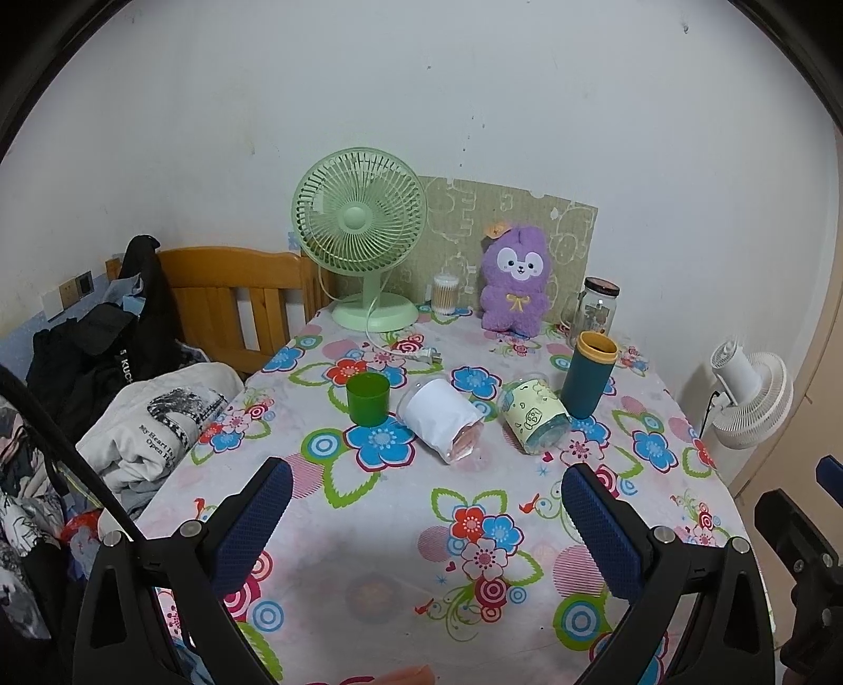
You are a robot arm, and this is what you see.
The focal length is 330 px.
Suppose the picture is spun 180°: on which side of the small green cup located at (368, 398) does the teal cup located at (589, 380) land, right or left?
left
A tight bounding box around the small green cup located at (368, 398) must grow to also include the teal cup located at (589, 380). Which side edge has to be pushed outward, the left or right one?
right
